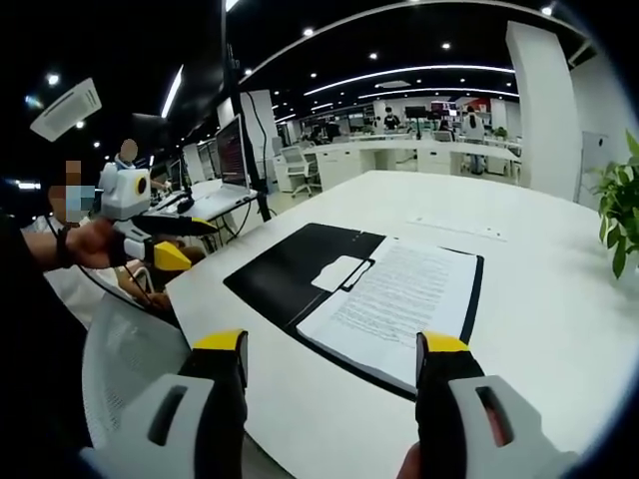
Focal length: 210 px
Input: What is the distance between the camera and the spot at <261, 255>?
1. 0.24 metres
2. 0.35 metres
3. 0.53 metres
Output: 3
Input: What is the distance between the camera and the folder at <291, 269>?
1. 1.20 metres
2. 0.73 metres
3. 0.45 metres
4. 1.95 metres
Output: 3
Input: What is the distance between the camera and the spot at <353, 166>?
1. 1.20 metres
2. 2.62 metres
Output: 2
Input: What is the distance between the camera and the spot at <439, 97>?
1. 7.10 metres
2. 4.69 metres
Output: 2
Input: What is the distance between the camera and the spot at <348, 398>?
1. 0.07 metres
2. 0.20 metres
3. 0.04 metres
4. 0.11 metres
Output: 2
Input: What is the distance between the camera and the spot at <433, 87>?
1. 9.31 metres
2. 41.71 metres
3. 19.71 metres
4. 4.40 metres
Output: 4
Input: How far off is the spot at <172, 340> from whoever took this picture?
1. 0.28 metres
2. 0.56 metres
Output: 1
